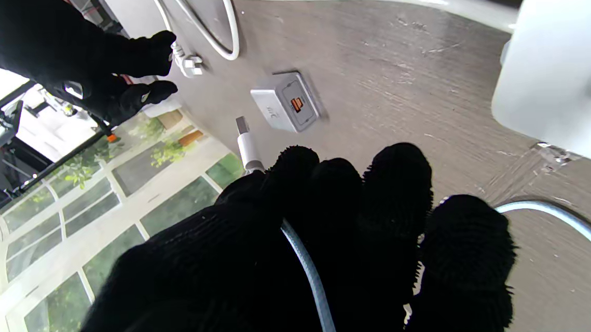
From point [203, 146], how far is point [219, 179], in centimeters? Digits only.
12.6
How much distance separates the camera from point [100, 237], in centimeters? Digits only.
64.0
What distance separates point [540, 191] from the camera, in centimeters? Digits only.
13.8
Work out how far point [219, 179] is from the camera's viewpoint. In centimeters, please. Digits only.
69.7
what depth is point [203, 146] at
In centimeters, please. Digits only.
76.4
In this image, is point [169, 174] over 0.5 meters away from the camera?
Yes
